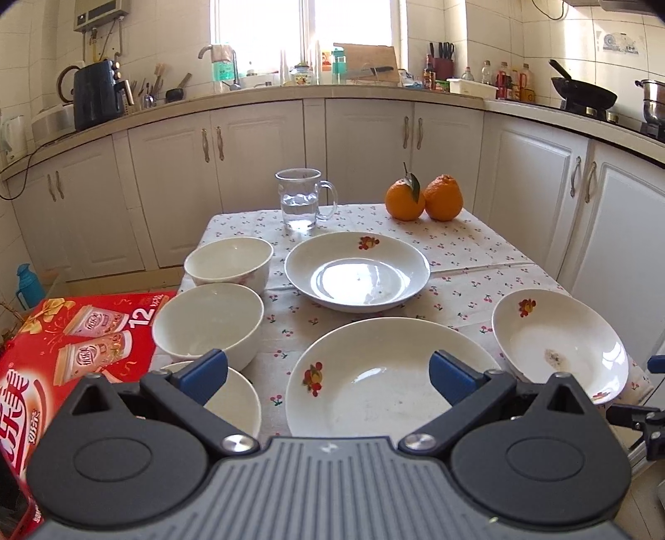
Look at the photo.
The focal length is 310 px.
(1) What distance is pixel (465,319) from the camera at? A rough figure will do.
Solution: Approx. 34 centimetres
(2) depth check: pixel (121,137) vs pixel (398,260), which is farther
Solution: Pixel (121,137)
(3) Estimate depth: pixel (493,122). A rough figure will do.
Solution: Approx. 113 centimetres
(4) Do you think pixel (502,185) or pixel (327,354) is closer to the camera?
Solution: Pixel (327,354)
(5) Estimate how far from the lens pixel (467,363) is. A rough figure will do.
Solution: Approx. 25 centimetres
